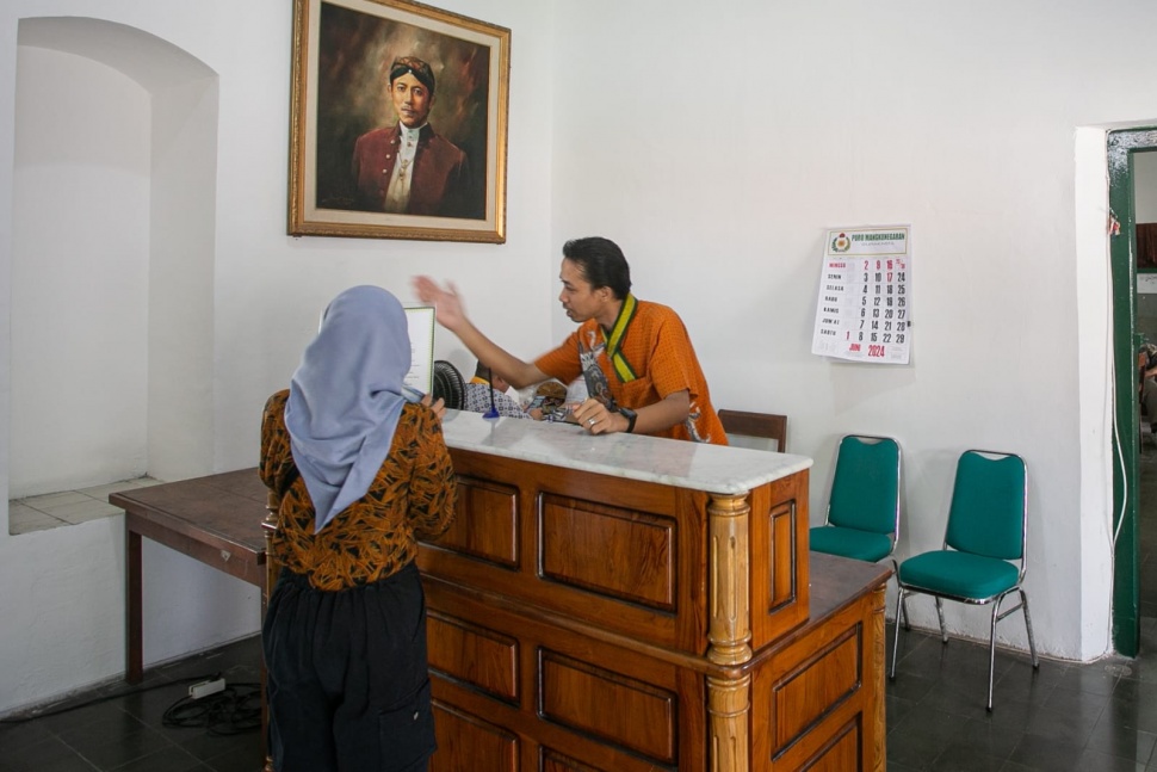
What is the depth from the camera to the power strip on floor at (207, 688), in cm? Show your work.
Edges: (188, 694), (225, 681)
Real span across the line of sight ≈ 15.5 cm
Apparent span = √((225 − 188)² + (694 − 681)²) = 39 px
Focal length ≈ 920 px
Distance = focal length × real span / apparent span = 920 × 15.5 / 39 = 365.6 cm
